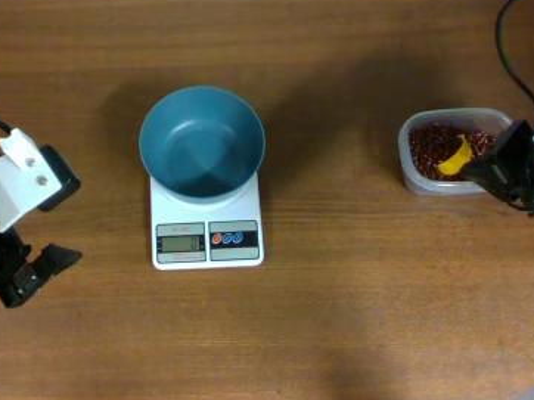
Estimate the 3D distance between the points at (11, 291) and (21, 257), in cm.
4.5
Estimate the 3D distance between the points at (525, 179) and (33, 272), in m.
0.552
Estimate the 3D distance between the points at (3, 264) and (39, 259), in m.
0.030
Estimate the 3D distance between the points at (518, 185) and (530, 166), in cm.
3.0
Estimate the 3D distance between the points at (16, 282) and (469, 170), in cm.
58.4
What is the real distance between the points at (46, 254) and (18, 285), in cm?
3.9
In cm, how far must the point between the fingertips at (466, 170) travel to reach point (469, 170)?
1.8
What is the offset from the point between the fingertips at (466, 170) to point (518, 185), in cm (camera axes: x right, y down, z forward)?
1.9, 2.1, -9.9
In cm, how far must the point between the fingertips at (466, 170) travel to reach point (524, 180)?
11.2
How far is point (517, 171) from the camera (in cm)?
76.8
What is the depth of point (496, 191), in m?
0.803
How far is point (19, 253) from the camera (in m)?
0.549
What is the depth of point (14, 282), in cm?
58.1
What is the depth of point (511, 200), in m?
0.797
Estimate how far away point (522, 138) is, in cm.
77.4
